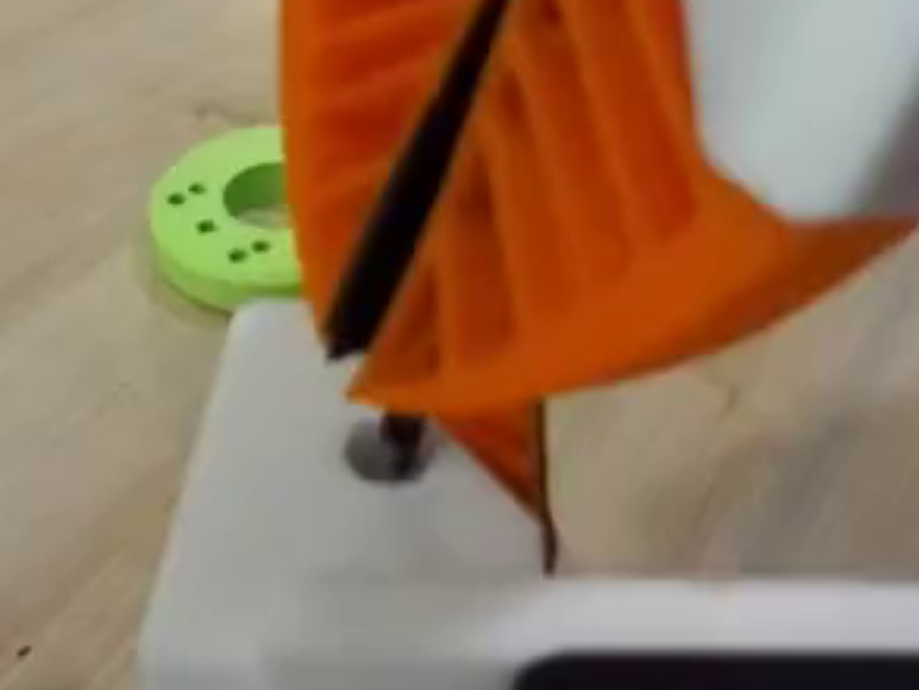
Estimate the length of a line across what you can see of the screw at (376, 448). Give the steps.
Physical span ≈ 1.0 cm
Opposite edges: (346, 446), (434, 454)
Span in pixels = √((434 - 346)² + (454 - 446)²) = 88 px
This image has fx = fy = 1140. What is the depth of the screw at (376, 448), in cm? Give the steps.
Distance = focal length · physical span / span in pixels = 1140 · 1.0 / 88 = 13.0 cm
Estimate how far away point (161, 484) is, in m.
0.34
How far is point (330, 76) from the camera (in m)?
0.11
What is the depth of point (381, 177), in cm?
11.3
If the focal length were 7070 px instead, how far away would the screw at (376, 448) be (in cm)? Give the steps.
Distance = focal length · physical span / span in pixels = 7070 · 1.0 / 88 = 80.3 cm
